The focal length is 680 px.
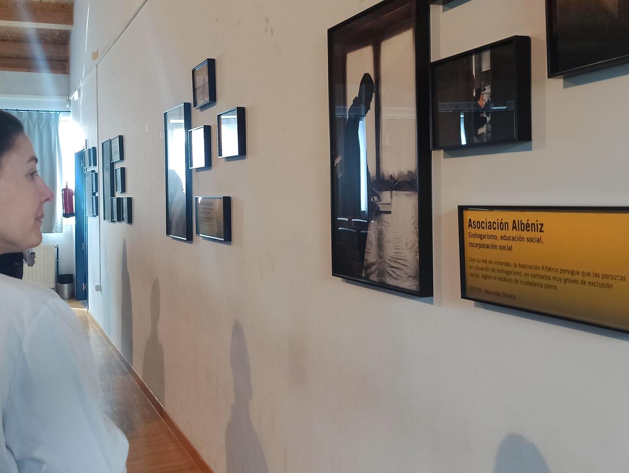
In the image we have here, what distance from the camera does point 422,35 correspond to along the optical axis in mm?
1535

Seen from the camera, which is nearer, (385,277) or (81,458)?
(81,458)

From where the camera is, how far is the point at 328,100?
6.55 feet

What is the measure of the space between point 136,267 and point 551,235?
415 centimetres

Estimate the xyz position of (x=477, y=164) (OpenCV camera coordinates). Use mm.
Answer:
(339, -150, 1417)

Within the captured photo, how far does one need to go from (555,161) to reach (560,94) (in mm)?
120

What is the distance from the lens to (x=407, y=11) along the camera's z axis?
1.57m

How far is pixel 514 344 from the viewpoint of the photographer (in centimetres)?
135

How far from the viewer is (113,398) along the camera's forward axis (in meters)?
4.79

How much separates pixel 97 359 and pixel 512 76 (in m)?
5.14

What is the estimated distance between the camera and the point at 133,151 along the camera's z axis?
195 inches

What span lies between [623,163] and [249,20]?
72.1 inches

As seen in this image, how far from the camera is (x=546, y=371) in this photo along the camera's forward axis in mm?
1282

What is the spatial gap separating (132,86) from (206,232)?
2195mm

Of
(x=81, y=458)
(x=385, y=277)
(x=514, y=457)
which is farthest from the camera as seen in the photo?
(x=385, y=277)

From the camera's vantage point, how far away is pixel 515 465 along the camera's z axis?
1367 mm

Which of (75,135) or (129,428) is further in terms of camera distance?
(75,135)

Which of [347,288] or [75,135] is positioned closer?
[347,288]

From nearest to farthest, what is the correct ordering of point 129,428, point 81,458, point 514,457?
point 81,458 → point 514,457 → point 129,428

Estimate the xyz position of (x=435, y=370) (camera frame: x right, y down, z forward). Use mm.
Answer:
(279, 307, 1602)

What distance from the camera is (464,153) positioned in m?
1.45

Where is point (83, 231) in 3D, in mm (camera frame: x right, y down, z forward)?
(-3125, -76, 9098)

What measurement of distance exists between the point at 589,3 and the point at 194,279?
8.82ft
